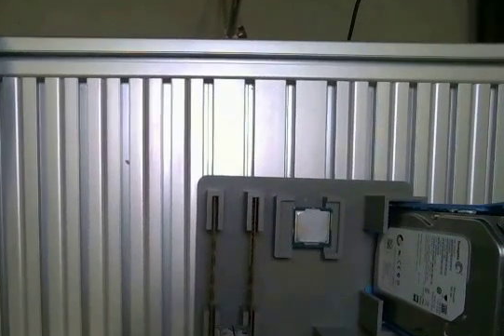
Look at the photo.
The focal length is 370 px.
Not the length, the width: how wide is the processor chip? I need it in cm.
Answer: 3.3 cm
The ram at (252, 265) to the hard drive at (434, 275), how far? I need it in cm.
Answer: 14.8 cm
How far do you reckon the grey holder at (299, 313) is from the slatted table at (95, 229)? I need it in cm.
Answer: 21.3 cm
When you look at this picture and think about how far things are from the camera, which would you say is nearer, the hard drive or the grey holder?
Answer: the hard drive
